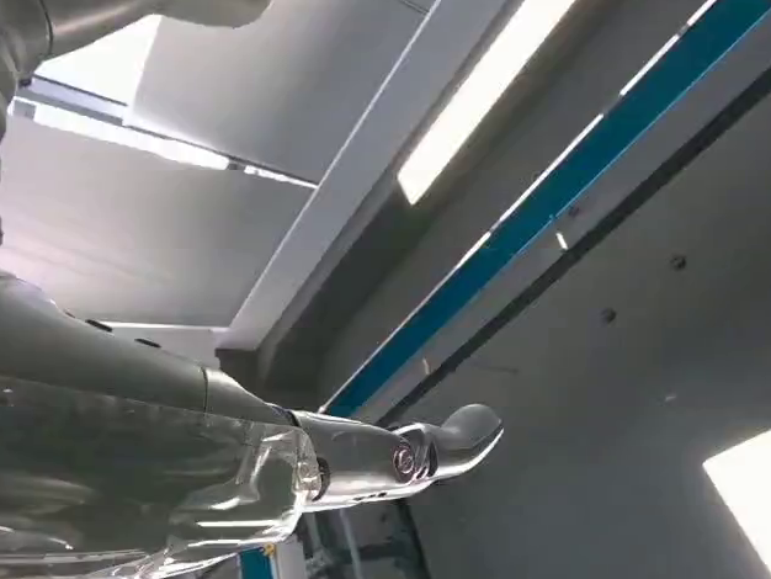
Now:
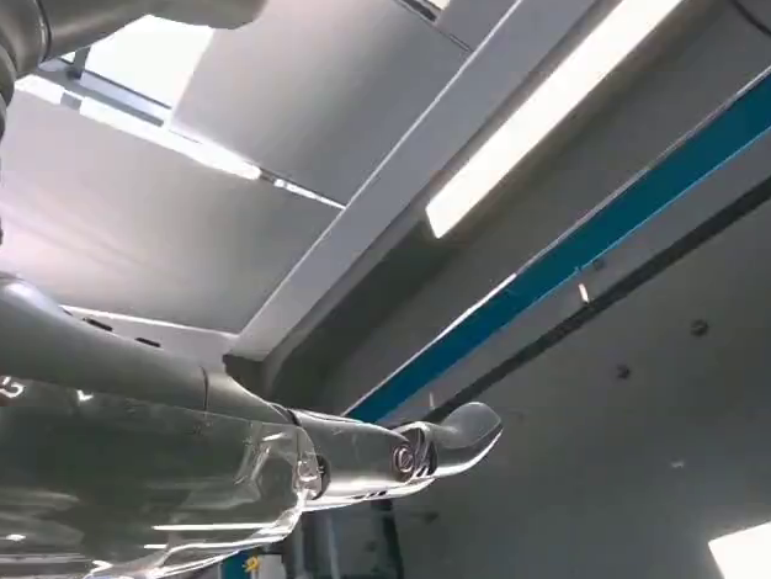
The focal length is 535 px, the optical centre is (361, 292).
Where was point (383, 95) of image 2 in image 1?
[342, 68]
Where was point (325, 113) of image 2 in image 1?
[286, 93]
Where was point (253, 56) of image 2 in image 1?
[204, 42]
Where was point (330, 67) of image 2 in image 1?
[285, 44]
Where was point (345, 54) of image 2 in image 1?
[298, 30]
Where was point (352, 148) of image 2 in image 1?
[318, 125]
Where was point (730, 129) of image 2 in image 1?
[686, 59]
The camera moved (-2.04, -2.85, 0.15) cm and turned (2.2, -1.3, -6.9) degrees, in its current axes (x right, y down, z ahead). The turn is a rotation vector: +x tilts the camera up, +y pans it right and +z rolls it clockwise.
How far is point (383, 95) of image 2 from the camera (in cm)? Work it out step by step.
Same point in image 1: (342, 68)
Lens distortion: small
Without the rotation = (342, 68) rotated by (-2.2, 1.3, 6.9) degrees = (380, 92)
Shift in x = 380 - 383 = -3 px, too small to triangulate
Estimated depth ≈ 345.1 cm
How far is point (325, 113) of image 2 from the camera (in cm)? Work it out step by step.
Same point in image 1: (286, 93)
Lens distortion: small
Without the rotation = (286, 93) rotated by (-2.2, 1.3, 6.9) degrees = (322, 110)
Shift in x = 322 - 325 = -3 px, too small to triangulate
Estimated depth ≈ 351.6 cm
